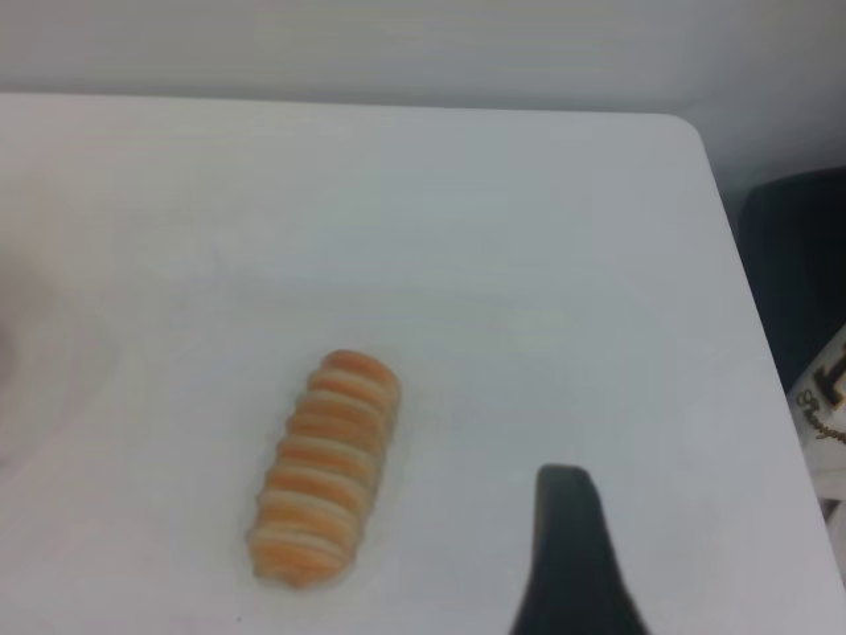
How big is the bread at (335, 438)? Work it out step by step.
True size ≈ 14.2 cm
Endpoints: (287, 583), (363, 354)
Size in the image = √((363 - 287)² + (583 - 354)²) = 241 px
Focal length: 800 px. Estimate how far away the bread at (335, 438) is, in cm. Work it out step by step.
Depth = focal length · true size / size in the image = 800 · 14.2 / 241 = 47.1 cm
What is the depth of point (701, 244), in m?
0.625
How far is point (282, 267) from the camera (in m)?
0.586
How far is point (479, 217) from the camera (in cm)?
62.5
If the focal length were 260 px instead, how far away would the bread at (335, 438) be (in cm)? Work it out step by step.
Depth = focal length · true size / size in the image = 260 · 14.2 / 241 = 15.3 cm
